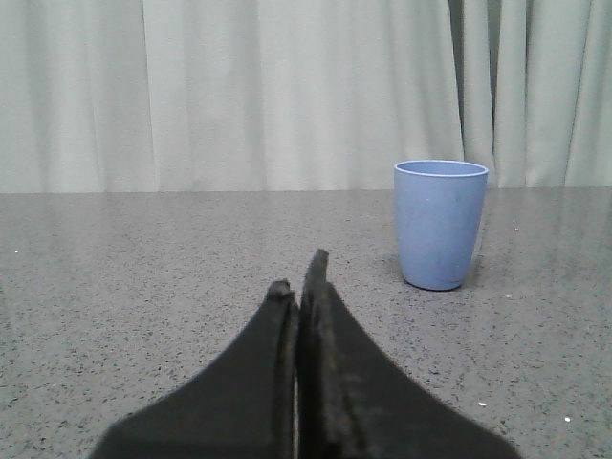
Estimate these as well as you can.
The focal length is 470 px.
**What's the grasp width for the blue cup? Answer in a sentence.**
The blue cup is roughly 69 millimeters across.

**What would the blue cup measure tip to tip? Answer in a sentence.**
At full length, the blue cup measures close to 121 millimeters.

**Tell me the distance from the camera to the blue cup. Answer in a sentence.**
From where the picture was taken, the blue cup is about 386 millimeters away.

